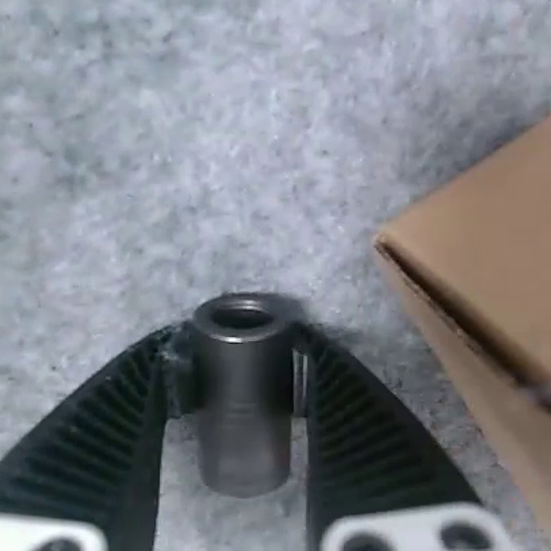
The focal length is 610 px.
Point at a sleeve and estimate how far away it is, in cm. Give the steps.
Pixel: (244, 423)
Opposite edges: (243, 293), (243, 497)
Span in the image = 497 − 293 = 204 px
Physical span ≈ 3.8 cm
Depth = focal length × physical span ÷ span in the image = 610 × 3.8 ÷ 204 = 11.4 cm
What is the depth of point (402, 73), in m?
0.11
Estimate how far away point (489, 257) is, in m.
0.09
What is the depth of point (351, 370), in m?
0.11
